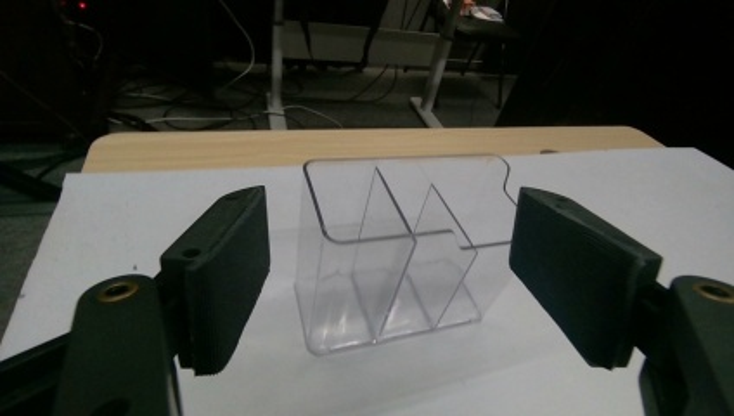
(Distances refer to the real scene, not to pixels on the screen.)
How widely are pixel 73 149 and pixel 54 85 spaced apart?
0.758 feet

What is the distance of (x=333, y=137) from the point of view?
17.65 inches

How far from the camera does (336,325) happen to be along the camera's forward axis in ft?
0.722

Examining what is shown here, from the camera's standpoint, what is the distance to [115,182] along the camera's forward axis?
30.6 cm

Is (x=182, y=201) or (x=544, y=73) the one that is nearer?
(x=182, y=201)

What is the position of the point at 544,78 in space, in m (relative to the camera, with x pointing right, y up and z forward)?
(0.616, 0.441, 1.281)

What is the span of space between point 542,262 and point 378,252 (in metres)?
0.092

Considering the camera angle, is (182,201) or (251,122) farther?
(251,122)

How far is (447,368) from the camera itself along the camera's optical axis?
0.234 m

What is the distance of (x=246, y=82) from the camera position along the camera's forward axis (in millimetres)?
1824

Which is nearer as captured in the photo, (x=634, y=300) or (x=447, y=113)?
(x=634, y=300)

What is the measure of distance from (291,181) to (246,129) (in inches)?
50.30

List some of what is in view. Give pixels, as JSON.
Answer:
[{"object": "clear plastic box", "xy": [393, 252]}]

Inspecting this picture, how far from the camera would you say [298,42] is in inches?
58.15

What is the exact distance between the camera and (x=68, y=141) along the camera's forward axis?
1227mm

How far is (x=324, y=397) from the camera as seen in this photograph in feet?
0.685

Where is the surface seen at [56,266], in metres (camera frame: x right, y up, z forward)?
(-0.201, -0.038, 0.242)

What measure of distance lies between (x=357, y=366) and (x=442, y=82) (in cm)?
220.2
